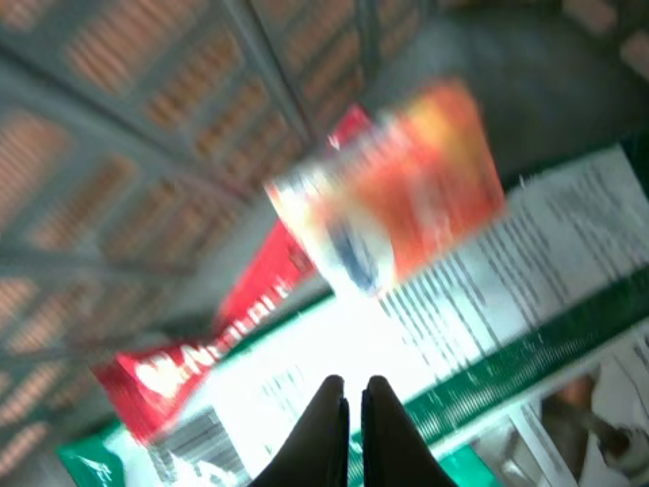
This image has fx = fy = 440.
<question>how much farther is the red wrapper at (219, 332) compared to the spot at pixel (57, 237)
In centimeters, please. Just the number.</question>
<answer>8.0</answer>
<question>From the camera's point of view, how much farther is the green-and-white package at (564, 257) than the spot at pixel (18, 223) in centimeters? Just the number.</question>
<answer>8.0</answer>
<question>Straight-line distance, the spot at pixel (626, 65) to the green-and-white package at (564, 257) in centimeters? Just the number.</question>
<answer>8.0</answer>
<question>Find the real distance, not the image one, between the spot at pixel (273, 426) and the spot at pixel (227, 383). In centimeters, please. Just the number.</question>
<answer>2.6</answer>
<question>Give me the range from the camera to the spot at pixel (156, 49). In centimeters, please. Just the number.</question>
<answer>8.2</answer>
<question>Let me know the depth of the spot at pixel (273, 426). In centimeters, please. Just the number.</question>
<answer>18.0</answer>
